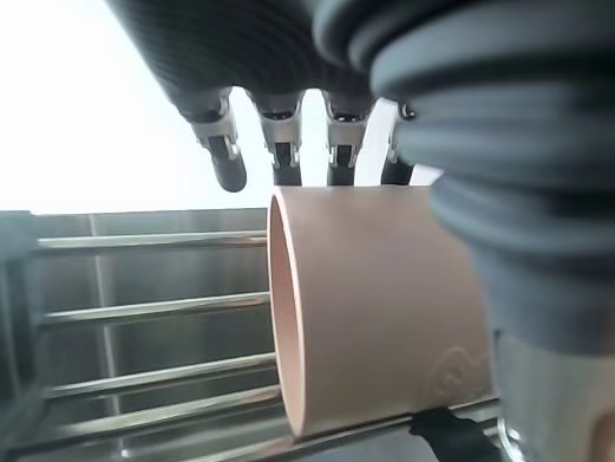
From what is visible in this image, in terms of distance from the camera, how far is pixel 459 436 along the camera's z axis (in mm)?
121

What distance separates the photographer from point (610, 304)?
0.056 metres

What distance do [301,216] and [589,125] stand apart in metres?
0.089

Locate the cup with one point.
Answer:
(366,301)

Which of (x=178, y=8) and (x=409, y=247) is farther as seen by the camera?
(x=409, y=247)

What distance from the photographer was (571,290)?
0.058 metres

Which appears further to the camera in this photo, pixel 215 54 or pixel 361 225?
pixel 361 225

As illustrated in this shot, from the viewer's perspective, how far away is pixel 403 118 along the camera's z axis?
0.090 m

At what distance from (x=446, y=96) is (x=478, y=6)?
1.3cm

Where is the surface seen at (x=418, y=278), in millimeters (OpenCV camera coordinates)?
(36, 15, 117)

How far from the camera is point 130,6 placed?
3.10 inches

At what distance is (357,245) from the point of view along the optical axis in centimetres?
12.0

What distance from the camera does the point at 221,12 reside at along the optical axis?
7.8cm

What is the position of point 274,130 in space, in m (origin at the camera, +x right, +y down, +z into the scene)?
(-0.013, -0.041, 0.157)

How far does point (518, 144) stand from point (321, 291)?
0.071 m

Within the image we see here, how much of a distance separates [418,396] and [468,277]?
4.4cm

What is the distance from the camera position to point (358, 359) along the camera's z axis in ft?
0.369

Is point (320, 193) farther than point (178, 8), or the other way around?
point (320, 193)
